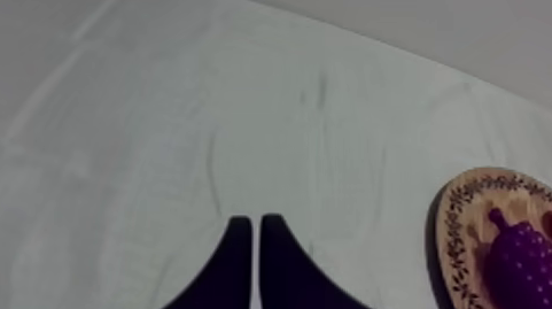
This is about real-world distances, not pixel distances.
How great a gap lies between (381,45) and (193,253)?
0.478m

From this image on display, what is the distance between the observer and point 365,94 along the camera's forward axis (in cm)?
54.3

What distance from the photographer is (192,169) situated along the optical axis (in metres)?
0.378

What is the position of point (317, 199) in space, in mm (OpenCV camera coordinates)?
(37, 40, 395)

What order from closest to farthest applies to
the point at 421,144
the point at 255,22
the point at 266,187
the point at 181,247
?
1. the point at 181,247
2. the point at 266,187
3. the point at 421,144
4. the point at 255,22

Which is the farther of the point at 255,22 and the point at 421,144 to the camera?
the point at 255,22

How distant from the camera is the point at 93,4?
1.714 ft

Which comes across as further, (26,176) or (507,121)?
(507,121)

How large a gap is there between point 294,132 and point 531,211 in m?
0.309

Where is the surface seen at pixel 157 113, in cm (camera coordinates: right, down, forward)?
(-11.3, -3.9, 41.6)

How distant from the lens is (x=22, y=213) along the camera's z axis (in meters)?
0.297

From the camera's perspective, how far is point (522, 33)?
0.640 meters

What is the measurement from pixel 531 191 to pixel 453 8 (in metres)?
0.309

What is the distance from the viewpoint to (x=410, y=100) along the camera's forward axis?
0.571 metres

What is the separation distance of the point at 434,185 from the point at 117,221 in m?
0.321

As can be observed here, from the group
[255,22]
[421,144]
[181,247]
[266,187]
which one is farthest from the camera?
[255,22]

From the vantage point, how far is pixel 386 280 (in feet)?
1.153

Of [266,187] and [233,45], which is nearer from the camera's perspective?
[266,187]

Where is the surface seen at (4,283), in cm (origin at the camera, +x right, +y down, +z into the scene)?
(-18.5, 9.1, 25.4)

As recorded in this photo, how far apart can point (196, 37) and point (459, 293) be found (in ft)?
1.344

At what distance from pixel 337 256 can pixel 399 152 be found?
17.3 cm

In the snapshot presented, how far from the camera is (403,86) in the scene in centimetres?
59.0

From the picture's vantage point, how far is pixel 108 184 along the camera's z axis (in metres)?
0.342
